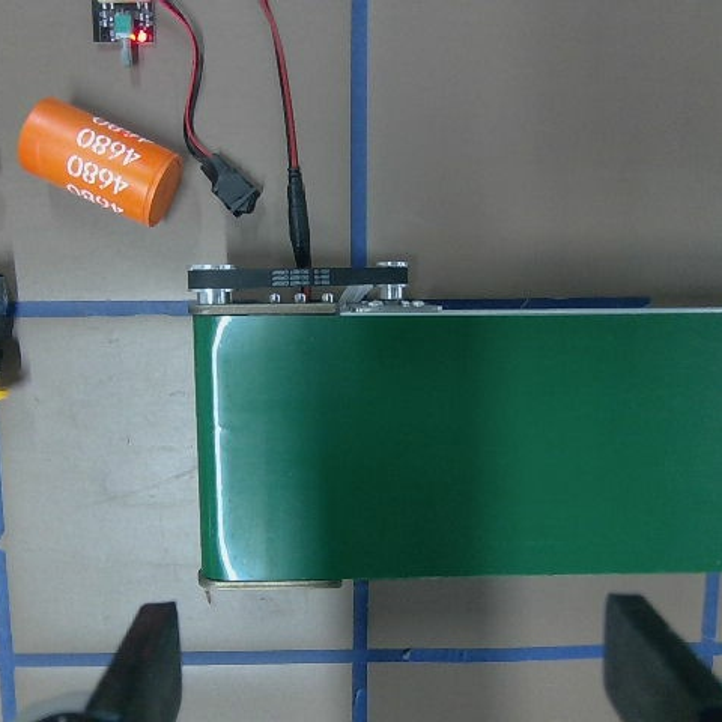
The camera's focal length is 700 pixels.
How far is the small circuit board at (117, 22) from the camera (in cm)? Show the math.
Real size ≈ 3.5 cm
Endpoints: (94, 22), (154, 22)
Apparent size = 154 - 94 = 60 px
Depth = focal length * real size / apparent size = 700 * 3.5 / 60 = 40.8 cm
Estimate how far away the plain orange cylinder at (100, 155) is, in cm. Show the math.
Real size ≈ 4.5 cm
Endpoints: (81, 197), (115, 125)
Apparent size = sqrt((115 - 81)^2 + (197 - 125)^2) = 80 px
Depth = focal length * real size / apparent size = 700 * 4.5 / 80 = 39.4 cm
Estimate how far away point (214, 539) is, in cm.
38.6
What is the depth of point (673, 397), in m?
0.382
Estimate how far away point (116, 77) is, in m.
0.421
